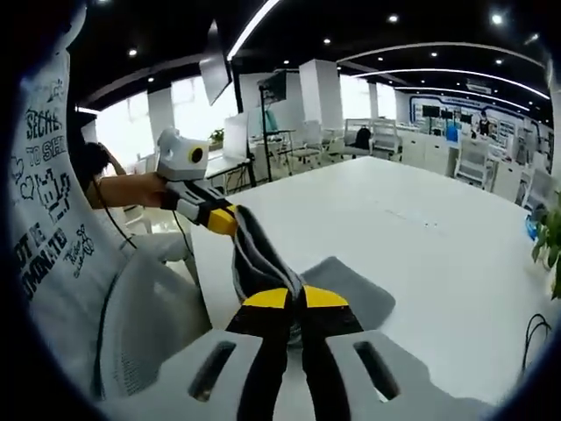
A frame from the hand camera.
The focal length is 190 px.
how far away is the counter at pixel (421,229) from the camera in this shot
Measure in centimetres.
approx. 43.7 centimetres
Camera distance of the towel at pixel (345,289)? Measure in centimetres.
approx. 31.9 centimetres
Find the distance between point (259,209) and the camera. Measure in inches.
approx. 26.5 inches
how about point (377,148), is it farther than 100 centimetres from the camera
yes
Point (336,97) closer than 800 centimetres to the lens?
yes
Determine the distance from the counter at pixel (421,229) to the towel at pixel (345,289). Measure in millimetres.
approx. 310 millimetres
